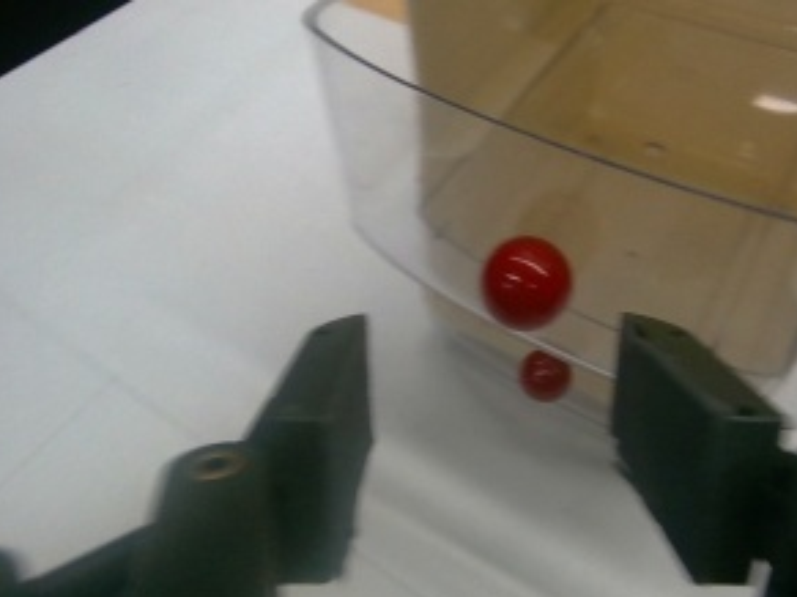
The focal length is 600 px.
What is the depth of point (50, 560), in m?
0.217
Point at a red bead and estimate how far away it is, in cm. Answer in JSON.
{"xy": [543, 376], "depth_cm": 19.0}
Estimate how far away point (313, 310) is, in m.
0.278
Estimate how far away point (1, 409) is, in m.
0.253
